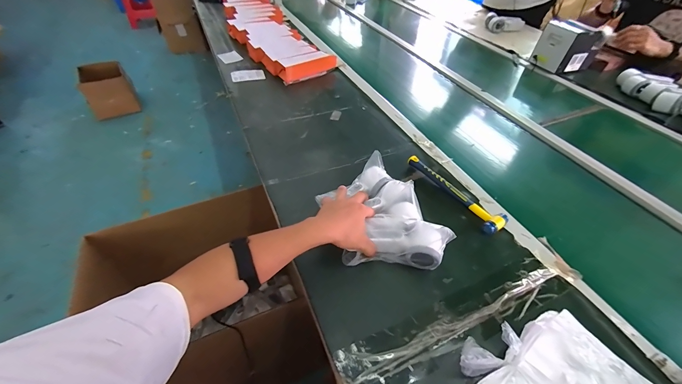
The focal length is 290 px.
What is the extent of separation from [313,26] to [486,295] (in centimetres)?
153.3

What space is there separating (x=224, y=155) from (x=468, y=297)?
1799 mm

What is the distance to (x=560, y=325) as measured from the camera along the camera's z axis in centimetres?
37.3

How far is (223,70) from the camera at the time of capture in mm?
1018

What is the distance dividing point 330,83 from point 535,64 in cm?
79.6

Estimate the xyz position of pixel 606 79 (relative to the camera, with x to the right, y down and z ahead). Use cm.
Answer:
(99.2, -42.0, 107.8)

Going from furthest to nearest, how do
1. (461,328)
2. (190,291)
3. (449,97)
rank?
1. (449,97)
2. (461,328)
3. (190,291)

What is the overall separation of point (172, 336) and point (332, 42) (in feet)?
5.37

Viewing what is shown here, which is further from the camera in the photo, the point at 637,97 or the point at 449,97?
the point at 449,97

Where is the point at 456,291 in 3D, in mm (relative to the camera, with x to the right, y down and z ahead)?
(194, 166, 483)

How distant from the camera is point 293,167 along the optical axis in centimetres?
68.9

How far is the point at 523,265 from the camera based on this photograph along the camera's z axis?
1.686ft

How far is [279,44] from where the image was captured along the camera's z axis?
3.608 ft

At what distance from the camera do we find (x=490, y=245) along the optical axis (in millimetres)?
538

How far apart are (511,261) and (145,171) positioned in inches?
75.19

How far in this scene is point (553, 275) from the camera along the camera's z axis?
1.604ft

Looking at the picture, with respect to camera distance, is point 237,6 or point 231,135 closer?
point 237,6

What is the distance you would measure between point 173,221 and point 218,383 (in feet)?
1.41

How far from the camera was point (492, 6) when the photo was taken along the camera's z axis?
1.56 meters

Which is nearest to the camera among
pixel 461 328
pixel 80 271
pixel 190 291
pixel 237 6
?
pixel 190 291

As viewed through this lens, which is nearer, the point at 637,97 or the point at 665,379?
the point at 665,379

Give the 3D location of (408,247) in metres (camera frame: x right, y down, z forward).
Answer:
(0.116, 0.095, 0.492)

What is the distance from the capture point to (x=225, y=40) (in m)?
1.15
